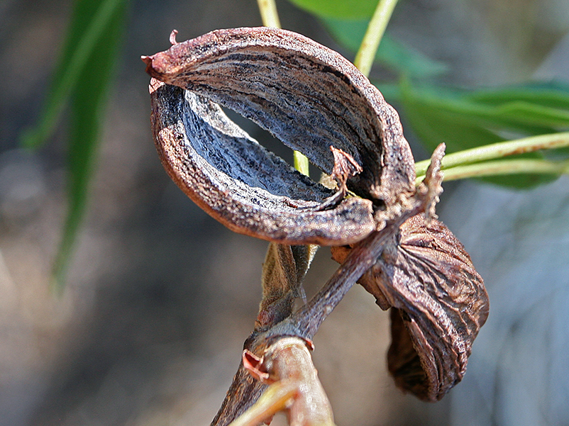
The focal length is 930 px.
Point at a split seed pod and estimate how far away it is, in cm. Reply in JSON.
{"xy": [294, 117], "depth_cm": 13.6}
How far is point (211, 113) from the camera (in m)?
0.14
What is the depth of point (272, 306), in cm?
12.9
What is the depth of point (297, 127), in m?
0.14
